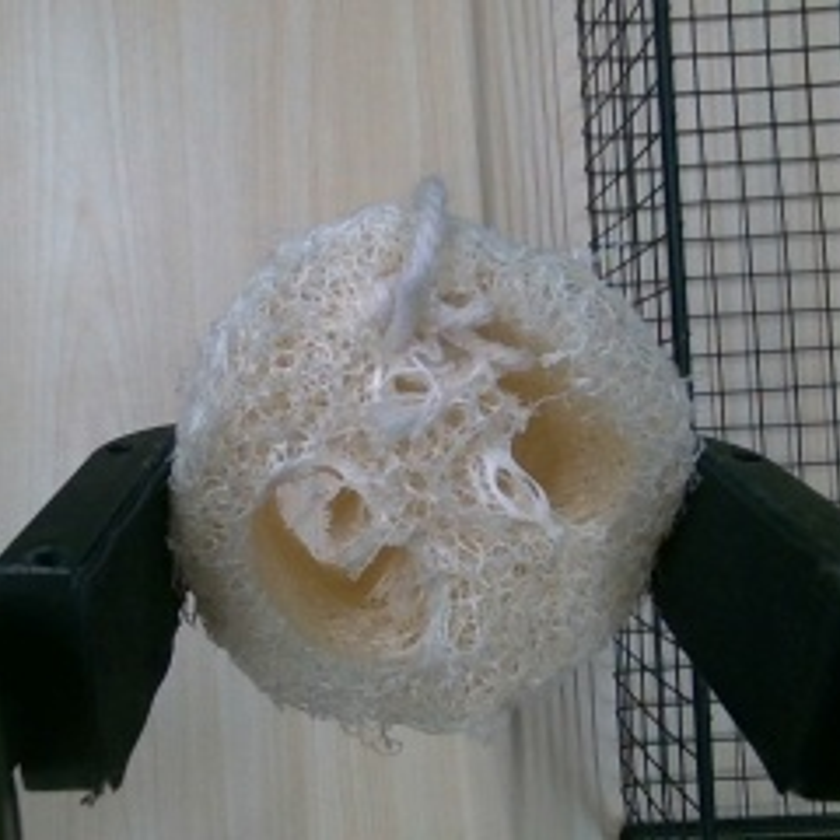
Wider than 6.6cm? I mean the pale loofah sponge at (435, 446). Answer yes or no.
No
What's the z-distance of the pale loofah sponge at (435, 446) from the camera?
73mm, roughly.
